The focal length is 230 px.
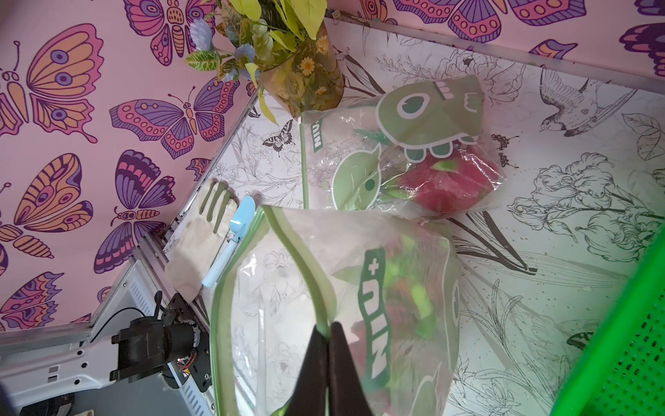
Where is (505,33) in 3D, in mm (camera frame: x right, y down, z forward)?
(309, -274, 402)

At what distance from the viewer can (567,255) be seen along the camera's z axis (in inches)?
12.20

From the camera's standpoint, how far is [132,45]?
455mm

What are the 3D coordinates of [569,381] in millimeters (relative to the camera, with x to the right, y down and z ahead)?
(230, 157, 221)

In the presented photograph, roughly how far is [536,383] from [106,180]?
836 millimetres

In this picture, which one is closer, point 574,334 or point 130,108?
point 574,334

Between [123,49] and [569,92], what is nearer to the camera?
[569,92]

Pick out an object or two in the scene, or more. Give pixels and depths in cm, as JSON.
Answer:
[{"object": "red fruit", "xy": [449, 184], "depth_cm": 30.7}]

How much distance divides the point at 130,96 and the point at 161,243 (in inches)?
13.84

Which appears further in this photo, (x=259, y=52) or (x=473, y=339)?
(x=259, y=52)

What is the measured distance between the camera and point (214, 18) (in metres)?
0.53

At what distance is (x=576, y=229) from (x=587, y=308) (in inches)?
3.63

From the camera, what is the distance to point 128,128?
0.51m

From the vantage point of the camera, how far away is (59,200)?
0.48m

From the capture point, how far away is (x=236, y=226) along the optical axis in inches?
20.57

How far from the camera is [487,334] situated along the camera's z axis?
0.32 m

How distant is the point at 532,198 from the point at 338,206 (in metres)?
0.28

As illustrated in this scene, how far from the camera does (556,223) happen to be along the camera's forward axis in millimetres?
323
